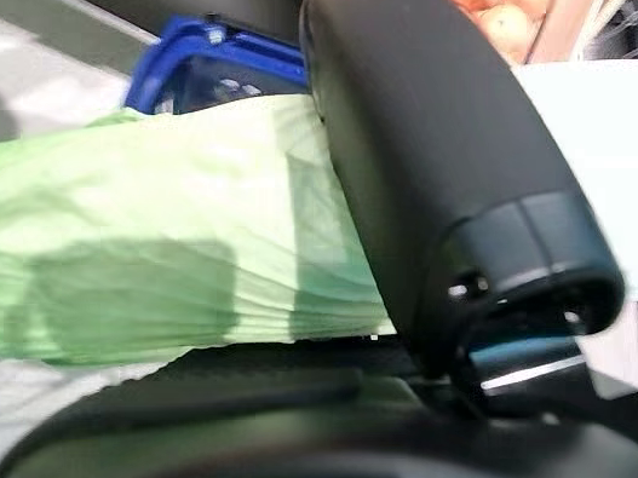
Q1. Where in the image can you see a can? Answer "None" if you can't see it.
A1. None

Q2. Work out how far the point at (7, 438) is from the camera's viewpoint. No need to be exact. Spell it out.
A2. forty-nine centimetres

